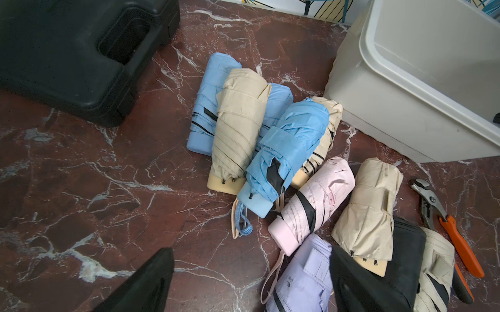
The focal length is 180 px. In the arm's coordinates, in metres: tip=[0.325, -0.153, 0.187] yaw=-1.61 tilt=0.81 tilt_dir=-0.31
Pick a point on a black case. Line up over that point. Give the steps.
Black case: pixel (77, 48)
Going straight down, the gripper lands at: (217, 229)
Gap right in the picture ~ -0.184 m
Gap up in the picture ~ 0.201 m
Picture right, in the arm's axes = (cos(yaw), sin(yaw)) = (cos(-1.61), sin(-1.61)) = (-0.039, -0.999)
Picture up, in the arm's axes = (-sin(yaw), cos(yaw)) = (0.999, -0.039)
Move = gap right * picture right + gap up * picture up = -0.184 * (-0.039, -0.999) + 0.201 * (0.999, -0.039) = (0.208, 0.176) m
Target = tip + move = (0.325, -0.153) + (0.208, 0.176) = (0.533, 0.023) m
Length of the move = sqrt(0.208**2 + 0.176**2) = 0.272 m
Lined up before moving (within 0.02 m)? 0.272 >= 0.02, so no
